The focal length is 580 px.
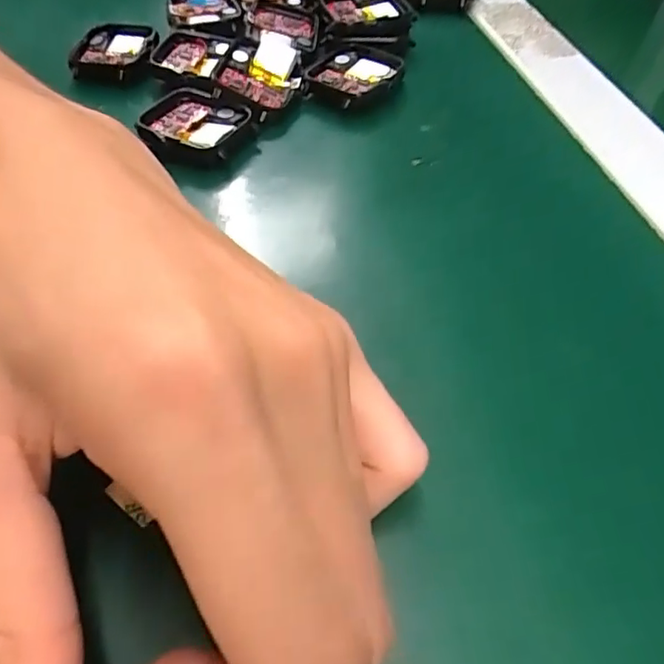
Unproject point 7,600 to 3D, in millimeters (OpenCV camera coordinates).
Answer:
(-56, 46, 99)

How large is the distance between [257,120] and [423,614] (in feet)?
1.301

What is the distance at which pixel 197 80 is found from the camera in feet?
0.833

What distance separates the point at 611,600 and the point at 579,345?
0.200 meters

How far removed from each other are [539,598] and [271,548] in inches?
17.55

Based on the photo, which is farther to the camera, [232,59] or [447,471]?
[447,471]

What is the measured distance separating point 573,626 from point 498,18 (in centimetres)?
42.7

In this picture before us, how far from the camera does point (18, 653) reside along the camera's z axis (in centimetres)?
9.6

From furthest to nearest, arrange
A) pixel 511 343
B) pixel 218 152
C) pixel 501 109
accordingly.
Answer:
1. pixel 511 343
2. pixel 501 109
3. pixel 218 152

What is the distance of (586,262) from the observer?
1.214ft

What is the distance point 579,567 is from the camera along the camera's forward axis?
0.459m

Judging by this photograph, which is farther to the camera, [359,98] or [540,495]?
[540,495]

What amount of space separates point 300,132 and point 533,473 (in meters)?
0.331

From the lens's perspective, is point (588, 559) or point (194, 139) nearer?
point (194, 139)

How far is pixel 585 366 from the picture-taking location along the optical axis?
42.1cm

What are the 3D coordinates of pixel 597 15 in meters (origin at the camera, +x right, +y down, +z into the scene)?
(0.517, -0.619, 1.122)

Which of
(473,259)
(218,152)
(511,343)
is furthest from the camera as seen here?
(511,343)

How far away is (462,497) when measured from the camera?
46.7 cm

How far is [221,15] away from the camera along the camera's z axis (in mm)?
304

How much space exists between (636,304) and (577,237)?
0.075m

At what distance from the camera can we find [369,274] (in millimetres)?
365

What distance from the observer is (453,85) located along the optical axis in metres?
0.292

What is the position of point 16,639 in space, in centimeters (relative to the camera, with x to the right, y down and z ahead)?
(-5.3, 5.1, 9.7)
